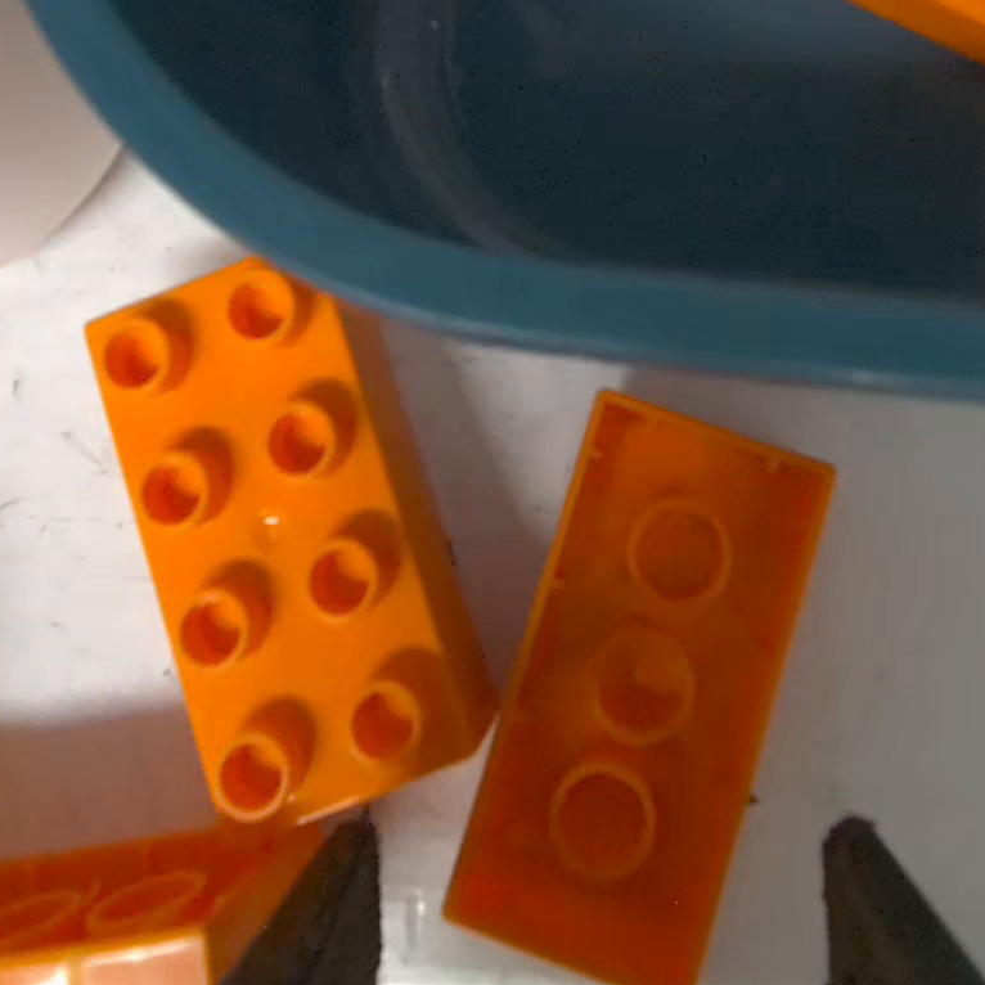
The orange brick seen at (687, 538) measures 0.031 metres across.
The range from the camera to the orange brick seen at (687, 538) is 0.108 metres.
